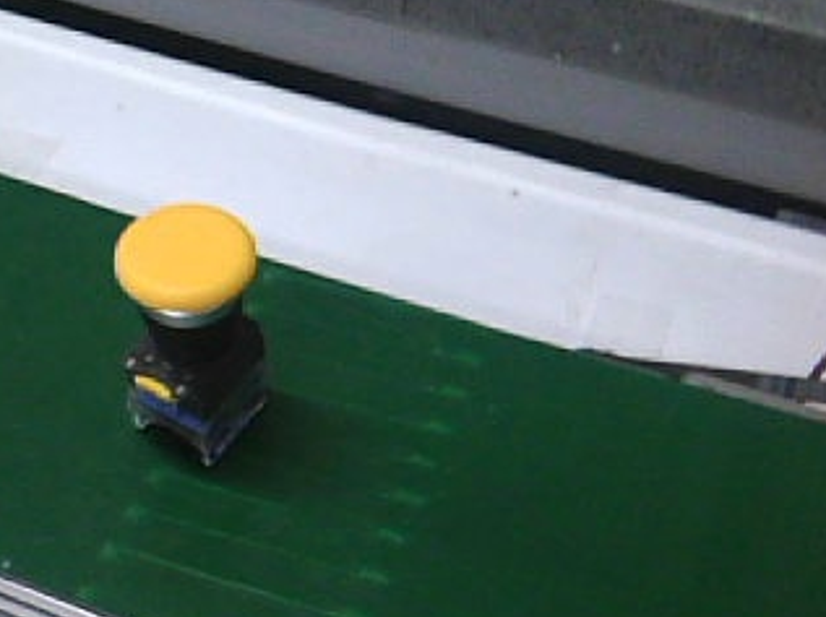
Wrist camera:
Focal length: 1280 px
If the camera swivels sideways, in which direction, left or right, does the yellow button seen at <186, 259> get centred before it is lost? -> Left.
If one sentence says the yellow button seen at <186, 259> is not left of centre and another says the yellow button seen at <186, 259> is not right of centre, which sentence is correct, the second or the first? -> The second.
